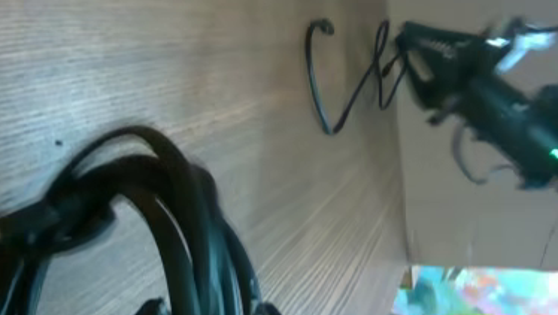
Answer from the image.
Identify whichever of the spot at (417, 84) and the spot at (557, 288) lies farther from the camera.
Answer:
the spot at (557, 288)
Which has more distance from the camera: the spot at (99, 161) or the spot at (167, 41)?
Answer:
the spot at (167, 41)
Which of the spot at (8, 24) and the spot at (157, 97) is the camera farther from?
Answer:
the spot at (157, 97)
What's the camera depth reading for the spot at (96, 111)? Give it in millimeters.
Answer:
approx. 225 mm
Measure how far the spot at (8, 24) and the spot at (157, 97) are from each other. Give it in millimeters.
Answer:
approx. 99 mm
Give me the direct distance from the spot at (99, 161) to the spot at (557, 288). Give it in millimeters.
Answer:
approx. 2562 mm
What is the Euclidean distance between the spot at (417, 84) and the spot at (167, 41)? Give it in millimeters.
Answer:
approx. 338 mm
